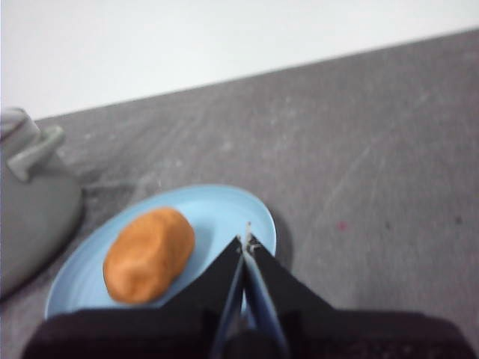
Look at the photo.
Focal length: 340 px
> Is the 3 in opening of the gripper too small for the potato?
Nope.
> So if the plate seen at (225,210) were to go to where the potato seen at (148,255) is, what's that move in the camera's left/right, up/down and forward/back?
Left by 2.0 in / down by 1.0 in / back by 3.8 in.
